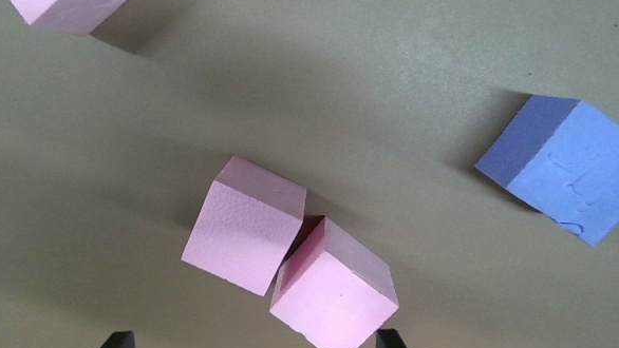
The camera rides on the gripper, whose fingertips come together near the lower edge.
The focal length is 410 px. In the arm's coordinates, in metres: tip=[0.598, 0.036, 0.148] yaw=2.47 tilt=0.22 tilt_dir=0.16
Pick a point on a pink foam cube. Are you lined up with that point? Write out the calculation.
Pink foam cube: at (249, 221)
Spot straight below the gripper: (285, 245)
Gap right in the picture ≈ -0.021 m
Gap up in the picture ≈ 0.014 m
Picture right, in the arm's axes = (cos(yaw), sin(yaw)) = (cos(2.47), sin(2.47)) = (-0.783, 0.622)
Picture up, in the arm's axes = (-sin(yaw), cos(yaw)) = (-0.622, -0.783)
Move = gap right × picture right + gap up × picture up = -0.021 × (-0.783, 0.622) + 0.014 × (-0.622, -0.783) = (0.008, -0.024) m
Goal = tip + move = (0.598, 0.036) + (0.008, -0.024) = (0.606, 0.012) m
Distance to move = √(0.008² + (-0.024)²) = 0.025 m
Lined up (within 0.02 m)? 0.025 ≥ 0.02, so no
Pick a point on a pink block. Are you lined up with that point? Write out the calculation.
Pink block: at (334, 291)
Spot straight below the gripper: (285, 245)
Gap right in the picture ≈ 0.030 m
Gap up in the picture ≈ -0.033 m
Picture right, in the arm's axes = (cos(yaw), sin(yaw)) = (cos(2.47), sin(2.47)) = (-0.783, 0.622)
Picture up, in the arm's axes = (-sin(yaw), cos(yaw)) = (-0.622, -0.783)
Move = gap right × picture right + gap up × picture up = 0.030 × (-0.783, 0.622) + (-0.033) × (-0.622, -0.783) = (-0.003, 0.044) m
Goal = tip + move = (0.598, 0.036) + (-0.003, 0.044) = (0.595, 0.080) m
Distance to move = √((-0.003)² + 0.044²) = 0.044 m
Lined up (within 0.02 m)? 0.044 ≥ 0.02, so no
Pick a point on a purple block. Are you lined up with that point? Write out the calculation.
Purple block: at (554, 156)
Spot straight below the gripper: (285, 245)
Gap right in the picture ≈ 0.146 m
Gap up in the picture ≈ 0.057 m
Picture right, in the arm's axes = (cos(yaw), sin(yaw)) = (cos(2.47), sin(2.47)) = (-0.783, 0.622)
Picture up, in the arm's axes = (-sin(yaw), cos(yaw)) = (-0.622, -0.783)
Move = gap right × picture right + gap up × picture up = 0.146 × (-0.783, 0.622) + 0.057 × (-0.622, -0.783) = (-0.150, 0.046) m
Goal = tip + move = (0.598, 0.036) + (-0.150, 0.046) = (0.448, 0.082) m
Distance to move = √((-0.150)² + 0.046²) = 0.157 m
Lined up (within 0.02 m)? 0.157 ≥ 0.02, so no
